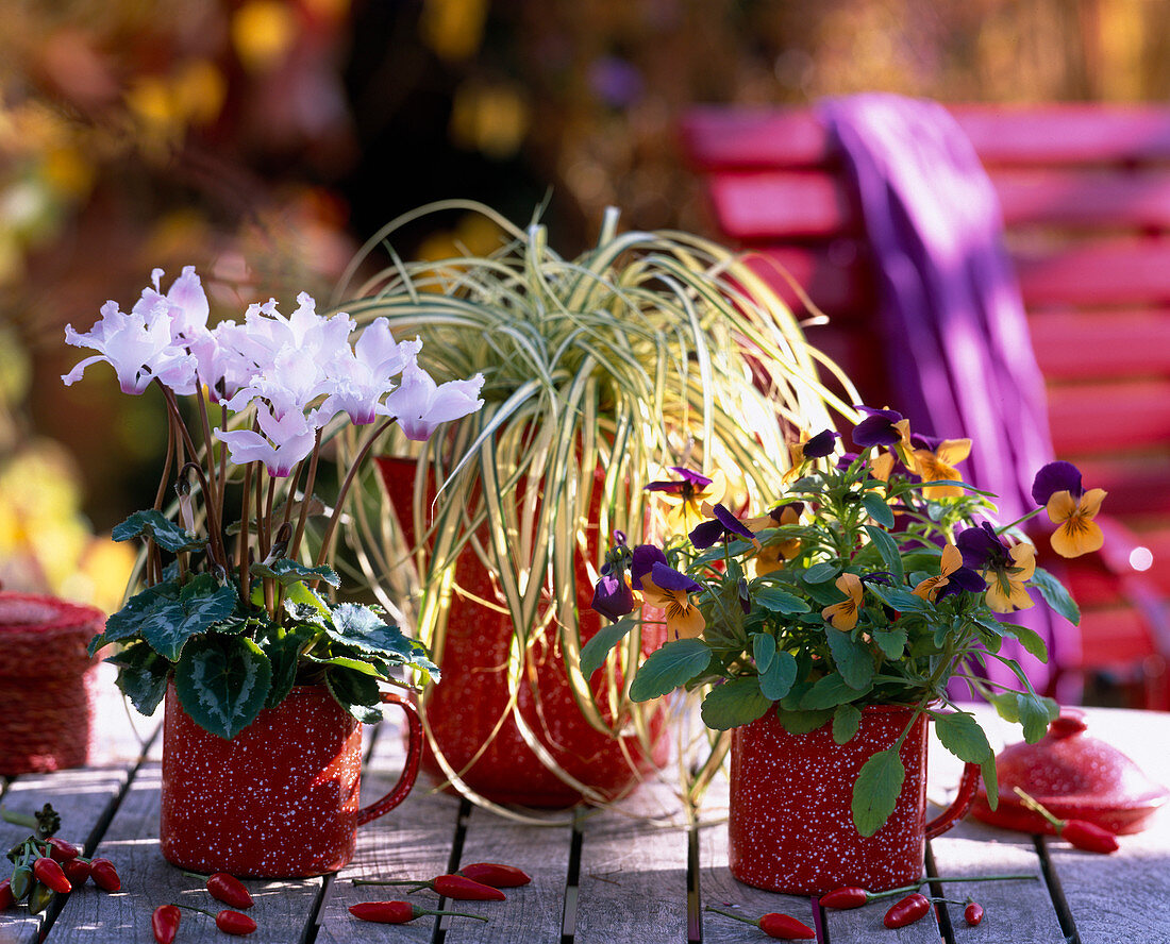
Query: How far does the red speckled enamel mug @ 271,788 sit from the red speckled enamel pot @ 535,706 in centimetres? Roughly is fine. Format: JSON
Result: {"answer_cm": 17}
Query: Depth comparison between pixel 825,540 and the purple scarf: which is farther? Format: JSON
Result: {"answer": "purple scarf"}
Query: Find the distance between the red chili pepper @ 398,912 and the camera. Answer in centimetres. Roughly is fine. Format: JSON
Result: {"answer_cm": 87}
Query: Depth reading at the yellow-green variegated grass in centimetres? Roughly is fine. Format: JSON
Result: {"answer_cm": 99}
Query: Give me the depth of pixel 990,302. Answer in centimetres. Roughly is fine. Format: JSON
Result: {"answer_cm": 167}
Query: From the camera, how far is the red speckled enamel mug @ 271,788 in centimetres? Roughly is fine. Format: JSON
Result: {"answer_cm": 89}
